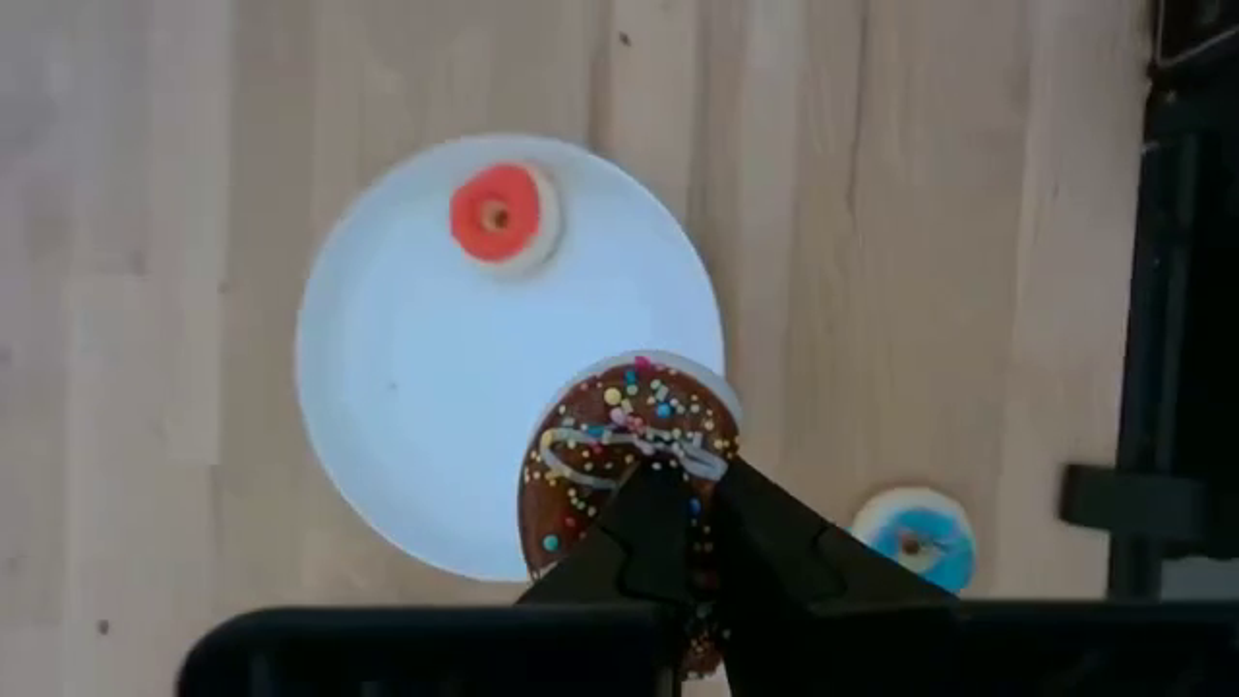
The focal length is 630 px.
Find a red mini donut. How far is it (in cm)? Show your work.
Location: (506, 204)
Opposite edges: (505, 163), (505, 270)
Span in the image = 270 - 163 = 107 px
True span ≈ 4.6 cm
Depth = focal length * true span / span in the image = 630 * 4.6 / 107 = 27.1 cm
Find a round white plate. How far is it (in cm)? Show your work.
Location: (440, 347)
Opposite edges: (342, 492), (637, 183)
Span in the image = sqrt((637 - 342)^2 + (492 - 183)^2) = 427 px
True span ≈ 20.3 cm
Depth = focal length * true span / span in the image = 630 * 20.3 / 427 = 30.0 cm
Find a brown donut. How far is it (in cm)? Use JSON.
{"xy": [639, 413], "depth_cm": 10.0}
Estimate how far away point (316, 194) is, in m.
0.31
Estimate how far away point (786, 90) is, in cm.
27.9
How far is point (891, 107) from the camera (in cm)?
27.4
